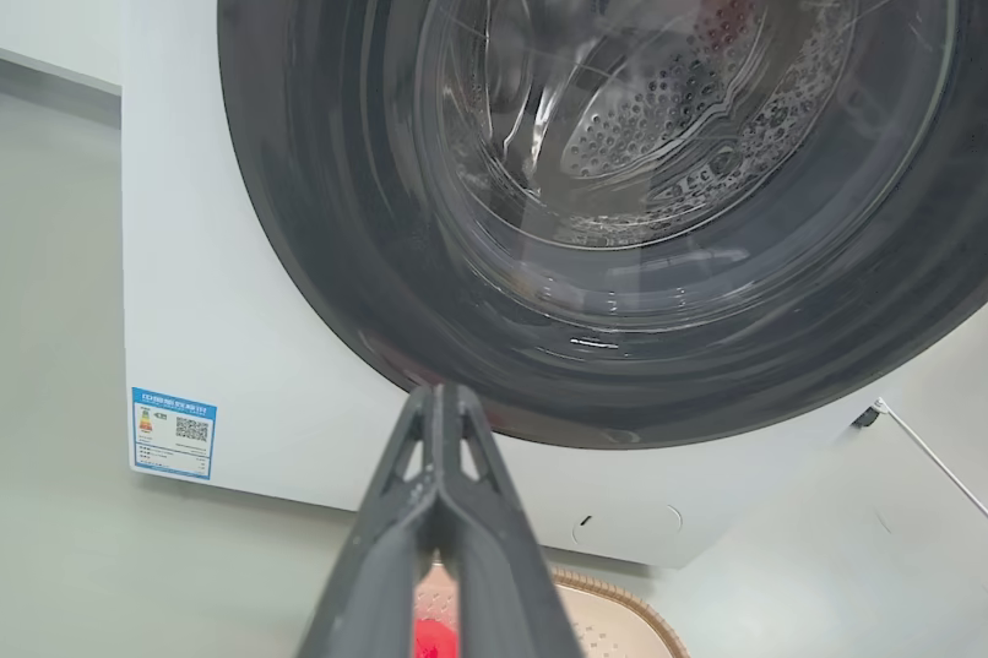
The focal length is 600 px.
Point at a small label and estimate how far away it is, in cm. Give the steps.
Position in the image: (172, 420)
Opposite edges: (134, 428), (213, 440)
Span in pixels = √((213 − 134)² + (440 − 428)²) = 80 px
True span ≈ 6.8 cm
Depth = focal length × true span / span in pixels = 600 × 6.8 / 80 = 51.0 cm
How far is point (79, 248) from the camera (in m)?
0.748
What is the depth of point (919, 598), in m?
0.931
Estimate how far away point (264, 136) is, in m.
0.308
